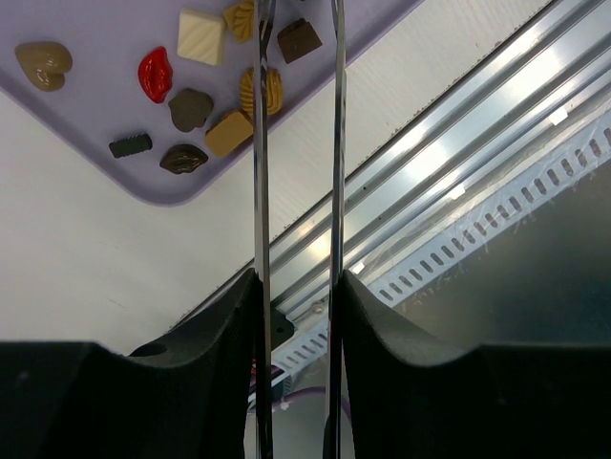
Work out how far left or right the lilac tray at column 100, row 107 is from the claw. About 12.9 cm to the left, I think.
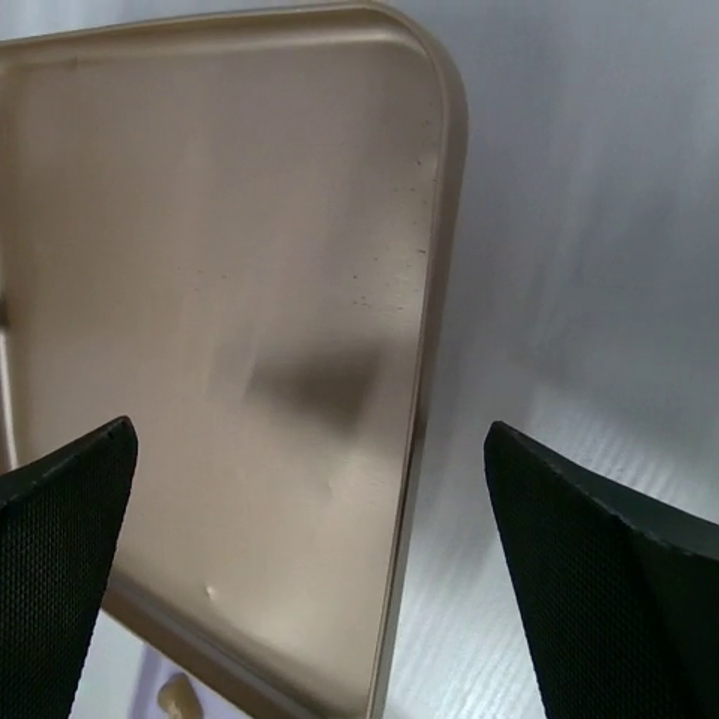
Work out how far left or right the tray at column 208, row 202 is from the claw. About 3.1 cm to the left, I think.
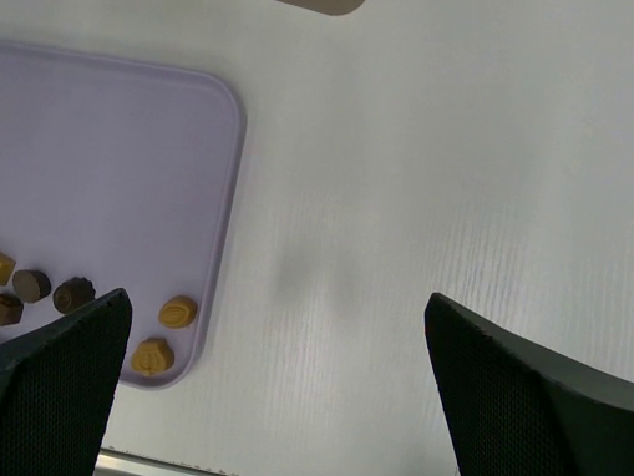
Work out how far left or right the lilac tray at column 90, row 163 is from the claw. About 13.8 cm to the left, I think.
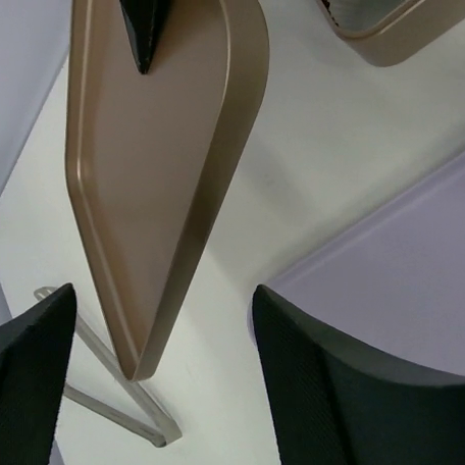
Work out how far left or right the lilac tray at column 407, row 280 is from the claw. About 15.8 cm to the right, I think.
